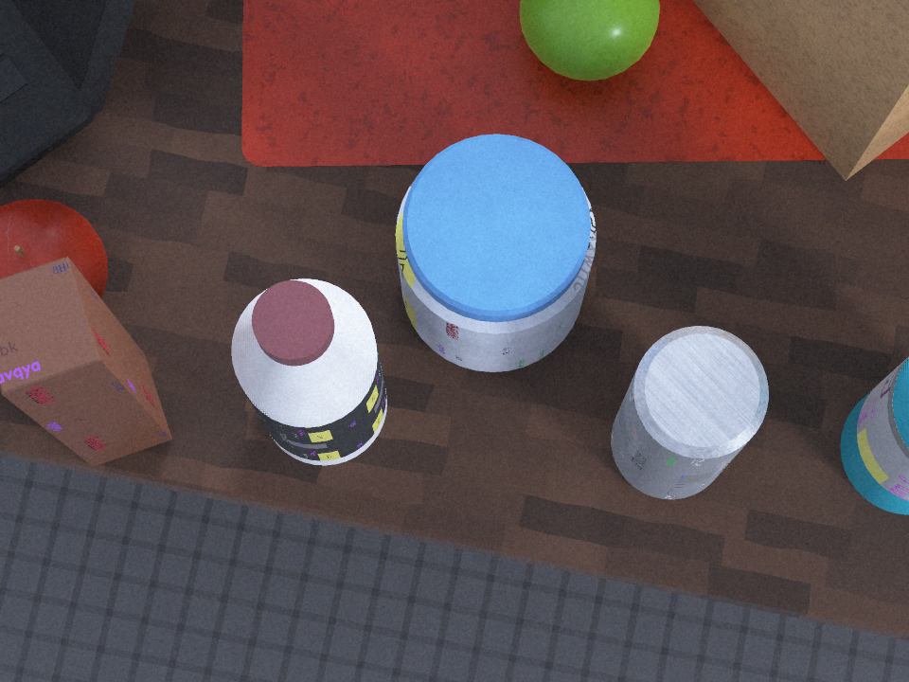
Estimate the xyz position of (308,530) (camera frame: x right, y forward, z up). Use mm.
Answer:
(-110, 1530, -143)

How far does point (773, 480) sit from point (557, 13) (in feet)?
0.760

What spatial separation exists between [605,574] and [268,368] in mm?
221

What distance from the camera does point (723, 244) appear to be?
3.093 ft

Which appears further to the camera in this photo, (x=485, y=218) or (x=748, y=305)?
(x=748, y=305)

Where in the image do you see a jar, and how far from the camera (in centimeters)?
(494,252), 82.8 centimeters

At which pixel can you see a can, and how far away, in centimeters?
[688, 411], 79.1 centimeters

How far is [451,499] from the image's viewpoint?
3.016 feet

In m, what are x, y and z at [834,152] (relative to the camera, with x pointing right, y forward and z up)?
(0.175, 0.936, 0.087)

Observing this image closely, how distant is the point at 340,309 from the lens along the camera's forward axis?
0.788m

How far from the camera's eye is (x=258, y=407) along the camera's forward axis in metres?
0.814

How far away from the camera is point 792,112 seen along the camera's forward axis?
3.116 feet

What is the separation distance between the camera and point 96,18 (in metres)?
0.889

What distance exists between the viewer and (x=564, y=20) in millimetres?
908

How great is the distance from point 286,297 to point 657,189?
0.839 ft

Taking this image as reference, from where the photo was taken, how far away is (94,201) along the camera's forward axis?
94.8 cm

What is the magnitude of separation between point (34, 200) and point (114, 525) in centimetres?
66.3

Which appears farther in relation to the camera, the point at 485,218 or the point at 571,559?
the point at 571,559

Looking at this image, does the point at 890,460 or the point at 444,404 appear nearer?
the point at 890,460
